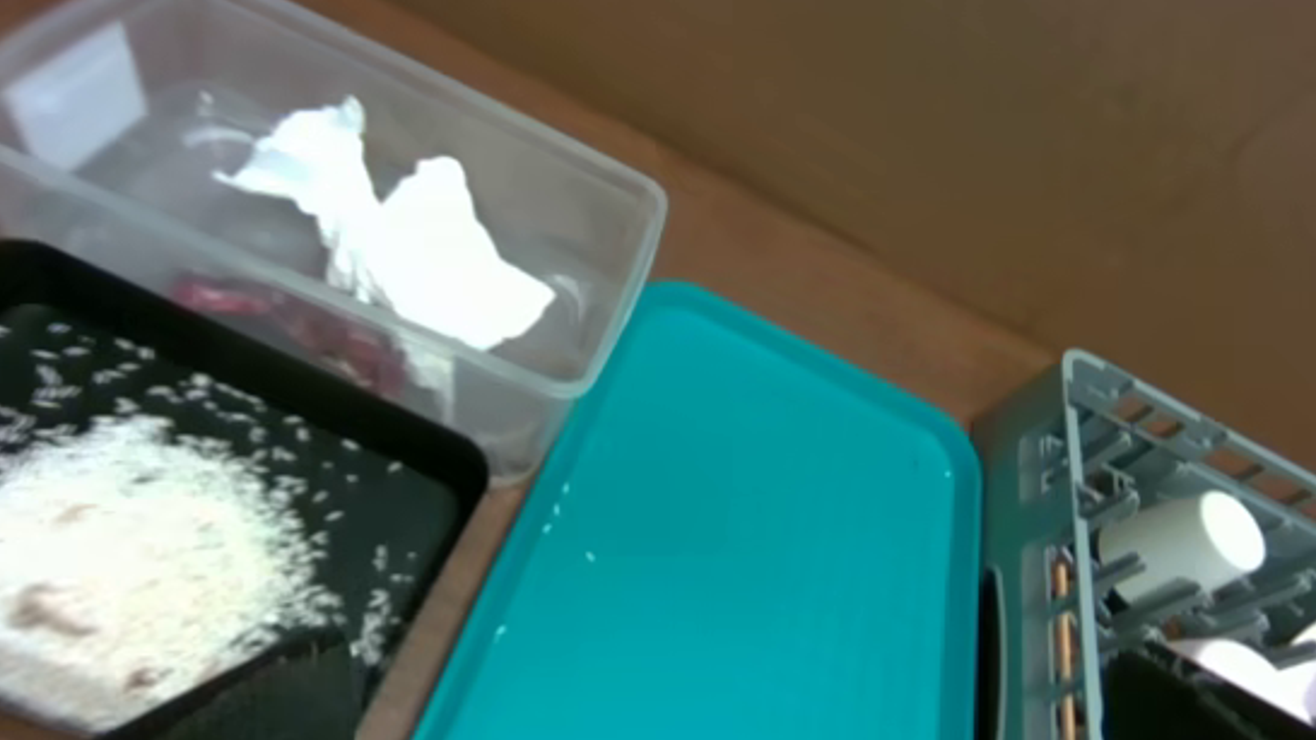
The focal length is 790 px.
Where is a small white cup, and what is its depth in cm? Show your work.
Pixel: (1196, 536)
Edges: (1162, 504), (1200, 588)
Apparent span = sqrt((1200 - 1162)**2 + (588 - 504)**2) = 92 px
Actual span ~ 6.0 cm
Depth = focal length * actual span / apparent span = 790 * 6.0 / 92 = 51.5 cm
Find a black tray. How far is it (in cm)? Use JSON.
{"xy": [66, 307], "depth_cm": 40.8}
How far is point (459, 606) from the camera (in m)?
0.414
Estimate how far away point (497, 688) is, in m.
0.397
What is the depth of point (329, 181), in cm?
48.1
